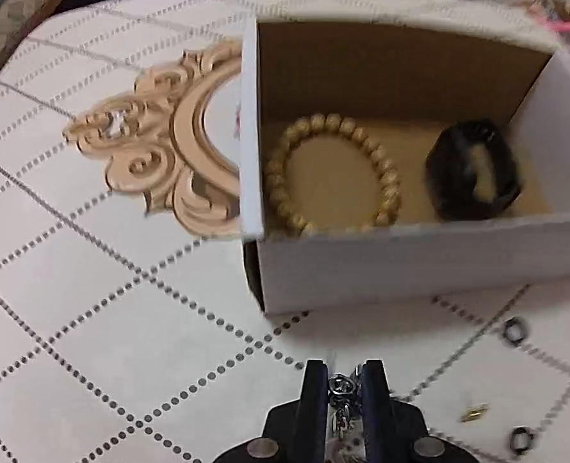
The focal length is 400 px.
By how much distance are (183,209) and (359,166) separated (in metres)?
0.094

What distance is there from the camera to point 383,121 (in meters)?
0.222

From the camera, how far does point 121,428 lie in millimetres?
141

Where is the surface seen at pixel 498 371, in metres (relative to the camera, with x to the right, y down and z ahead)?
(0.097, 0.064, 0.153)

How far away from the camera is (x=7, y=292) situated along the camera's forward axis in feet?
0.558

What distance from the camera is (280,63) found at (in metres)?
0.188

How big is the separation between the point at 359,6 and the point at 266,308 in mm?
280

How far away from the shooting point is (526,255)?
0.453ft

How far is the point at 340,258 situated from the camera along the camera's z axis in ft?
0.392

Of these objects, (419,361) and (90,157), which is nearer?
(419,361)

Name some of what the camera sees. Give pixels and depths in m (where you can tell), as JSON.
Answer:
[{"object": "white cardboard box", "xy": [440, 262], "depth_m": 0.134}, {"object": "black bracelet", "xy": [473, 172]}, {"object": "gold ornate mirror", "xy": [171, 153]}, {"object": "gold earring", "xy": [473, 413], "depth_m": 0.142}, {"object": "quilted tablecloth", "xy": [81, 319], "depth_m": 0.165}, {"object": "chunky silver chain bracelet", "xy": [343, 410]}]

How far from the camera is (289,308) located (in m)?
0.161

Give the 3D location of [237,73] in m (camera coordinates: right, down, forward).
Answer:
(-0.034, -0.105, 0.248)

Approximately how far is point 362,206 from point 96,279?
0.447 feet

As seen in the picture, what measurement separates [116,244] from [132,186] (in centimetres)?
3.5

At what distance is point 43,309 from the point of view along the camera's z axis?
0.545 feet

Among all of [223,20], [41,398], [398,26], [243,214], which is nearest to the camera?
[243,214]
